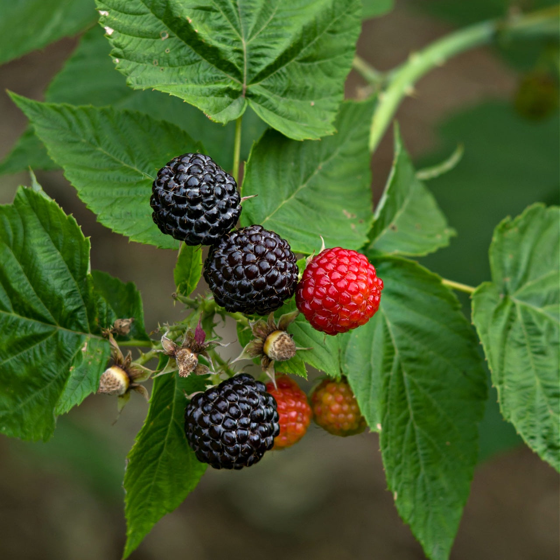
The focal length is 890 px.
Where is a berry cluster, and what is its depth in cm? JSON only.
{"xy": [260, 292], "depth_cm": 12.0}
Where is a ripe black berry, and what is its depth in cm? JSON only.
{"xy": [251, 270], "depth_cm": 11.8}
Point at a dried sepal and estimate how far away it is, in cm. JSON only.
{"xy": [122, 376], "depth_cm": 12.5}
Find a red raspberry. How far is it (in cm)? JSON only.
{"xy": [338, 290], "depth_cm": 12.0}
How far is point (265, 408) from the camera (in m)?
0.13
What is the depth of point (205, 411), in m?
0.12
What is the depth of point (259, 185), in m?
0.14
